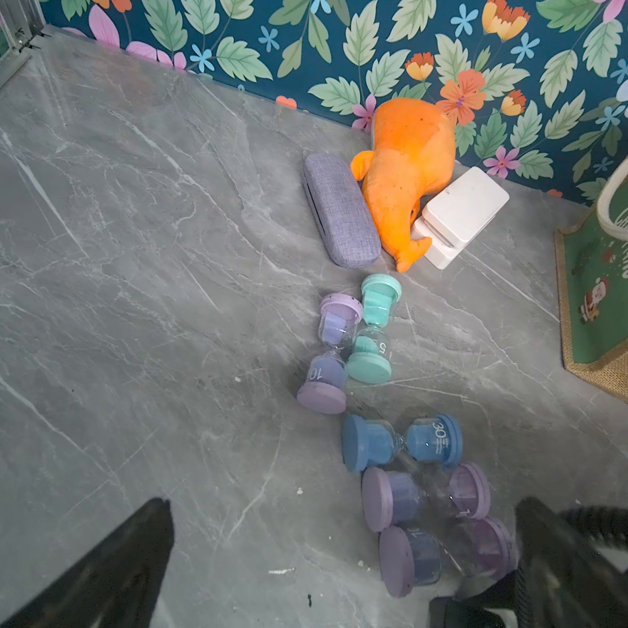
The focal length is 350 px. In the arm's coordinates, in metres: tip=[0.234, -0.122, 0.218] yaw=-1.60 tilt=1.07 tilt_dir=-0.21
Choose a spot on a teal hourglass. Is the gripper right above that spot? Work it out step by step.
Teal hourglass: at (374, 331)
Where the gripper would land: (262, 541)
Gap right in the picture ≈ 0.095 m
Gap up in the picture ≈ 0.181 m
Picture right, in the arm's axes = (cos(yaw), sin(yaw)) = (cos(-1.60), sin(-1.60)) = (-0.029, -1.000)
Picture up, in the arm's axes = (-sin(yaw), cos(yaw)) = (1.000, -0.029)
Move = gap right × picture right + gap up × picture up = 0.095 × (-0.029, -1.000) + 0.181 × (1.000, -0.029) = (0.178, -0.100) m
Target = tip + move = (0.234, -0.122) + (0.178, -0.100) = (0.412, -0.222) m
Length of the move = √(0.178² + (-0.100)²) = 0.204 m
Lined up (within 0.02 m)? 0.204 ≥ 0.02, so no
